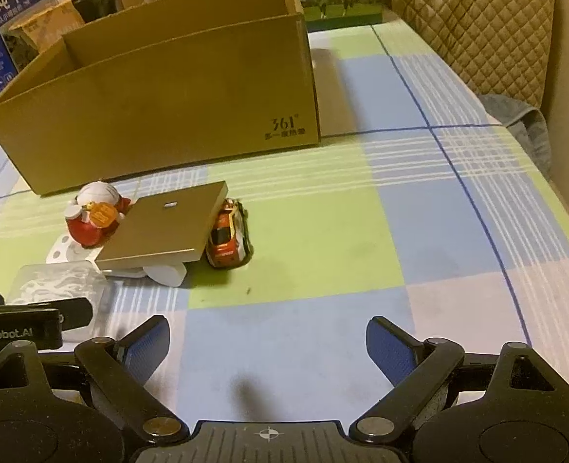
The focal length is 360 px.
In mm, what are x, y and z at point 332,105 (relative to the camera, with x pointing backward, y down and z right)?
(-374, -136, 52)

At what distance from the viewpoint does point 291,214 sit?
0.282 metres

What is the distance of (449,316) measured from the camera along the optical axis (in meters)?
0.206

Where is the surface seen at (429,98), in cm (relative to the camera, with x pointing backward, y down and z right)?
(-36.2, -14.7, 16.1)

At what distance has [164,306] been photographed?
0.795ft

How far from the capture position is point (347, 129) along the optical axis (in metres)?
0.344

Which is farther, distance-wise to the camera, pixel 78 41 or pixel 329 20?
pixel 329 20

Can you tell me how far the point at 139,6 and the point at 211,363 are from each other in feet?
1.429

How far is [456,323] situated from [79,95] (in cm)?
34.1

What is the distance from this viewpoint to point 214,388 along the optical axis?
19.9cm

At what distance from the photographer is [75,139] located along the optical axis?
0.991 ft

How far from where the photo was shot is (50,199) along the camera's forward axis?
352 millimetres

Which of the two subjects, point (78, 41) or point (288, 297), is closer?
point (288, 297)

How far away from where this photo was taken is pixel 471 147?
11.98 inches

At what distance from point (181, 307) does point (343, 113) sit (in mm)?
251

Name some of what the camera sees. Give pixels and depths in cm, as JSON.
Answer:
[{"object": "floss box", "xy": [54, 284], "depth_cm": 23.4}, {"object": "gold box", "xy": [168, 227], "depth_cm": 25.1}, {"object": "cardboard box", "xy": [172, 102], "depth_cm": 28.5}, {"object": "quilted chair", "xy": [468, 8], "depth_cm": 55.2}, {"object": "orange toy car", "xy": [227, 232], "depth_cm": 25.3}]

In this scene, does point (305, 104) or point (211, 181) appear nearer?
point (305, 104)

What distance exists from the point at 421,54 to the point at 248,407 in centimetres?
47.0
